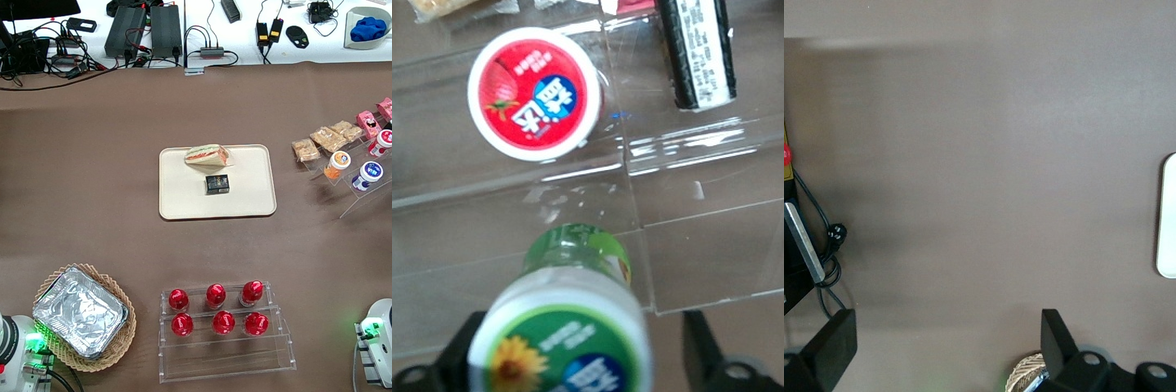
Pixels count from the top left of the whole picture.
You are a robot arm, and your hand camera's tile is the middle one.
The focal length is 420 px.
The distance between the camera and the cap at (581, 346) comes out to 121 millimeters.
